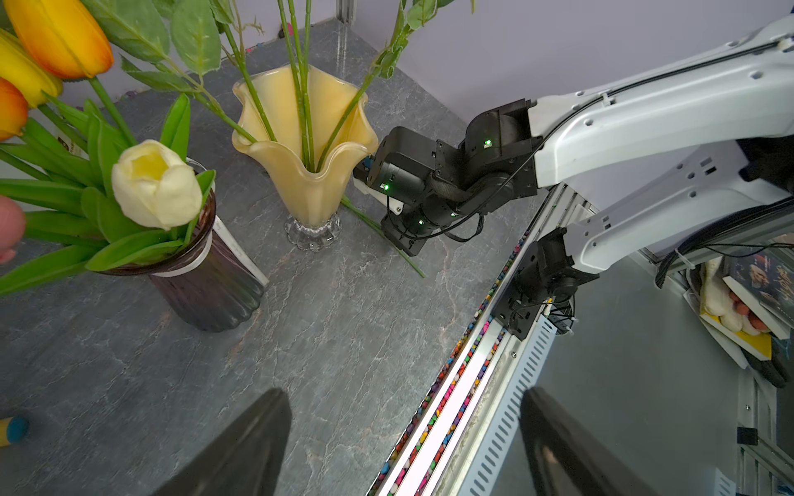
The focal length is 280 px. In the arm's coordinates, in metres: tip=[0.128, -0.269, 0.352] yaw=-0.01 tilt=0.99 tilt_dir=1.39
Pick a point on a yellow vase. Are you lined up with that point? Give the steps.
Yellow vase: at (310, 191)
Going straight down, the gripper lands at: (339, 405)
Gap right in the picture ≈ -0.063 m
Gap up in the picture ≈ 0.194 m
Picture right, in the arm's axes = (cos(yaw), sin(yaw)) = (cos(-0.01), sin(-0.01)) = (1.000, -0.010)
Picture up, in the arm's axes = (-sin(yaw), cos(yaw)) = (0.010, 1.000)
Move = gap right · picture right + gap up · picture up = -0.063 · (1.000, -0.010) + 0.194 · (0.010, 1.000) = (-0.061, 0.195) m
New position = tip + move = (0.128, -0.269) + (-0.061, 0.195) = (0.067, -0.074) m
Distance to move = √((-0.061)² + 0.195²) = 0.204 m
Lined up (within 0.02 m)? 0.204 ≥ 0.02, so no
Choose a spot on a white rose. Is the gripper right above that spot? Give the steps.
White rose: at (155, 184)
Going straight down, the gripper lands at: (339, 405)
Gap right in the picture ≈ -0.111 m
Gap up in the picture ≈ 0.081 m
Picture right, in the arm's axes = (cos(yaw), sin(yaw)) = (cos(-0.01), sin(-0.01)) = (1.000, -0.010)
Picture up, in the arm's axes = (-sin(yaw), cos(yaw)) = (0.010, 1.000)
Move = gap right · picture right + gap up · picture up = -0.111 · (1.000, -0.010) + 0.081 · (0.010, 1.000) = (-0.110, 0.082) m
New position = tip + move = (0.128, -0.269) + (-0.110, 0.082) = (0.018, -0.187) m
Distance to move = √((-0.110)² + 0.082²) = 0.137 m
Lined up (within 0.02 m)? 0.137 ≥ 0.02, so no
